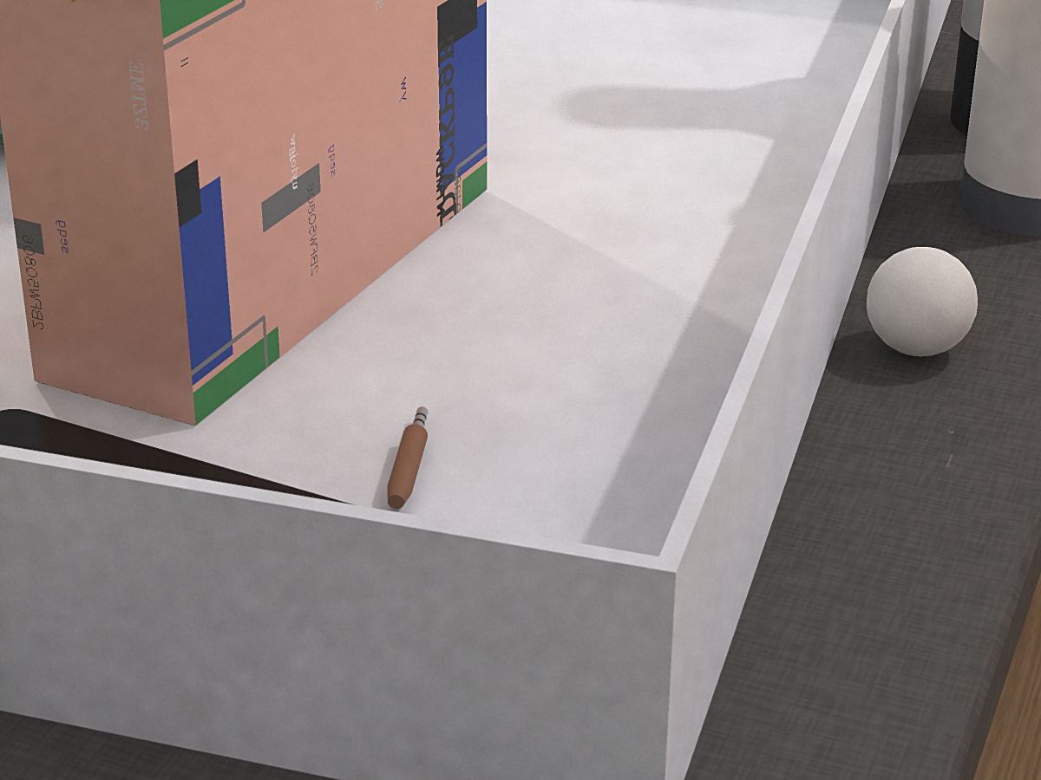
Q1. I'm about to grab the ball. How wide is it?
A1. Something like 3.4 centimeters.

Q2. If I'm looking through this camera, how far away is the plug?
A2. Somewhere near 58.9 centimeters.

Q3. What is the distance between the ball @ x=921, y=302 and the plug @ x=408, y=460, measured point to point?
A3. Around 17.3 centimeters.

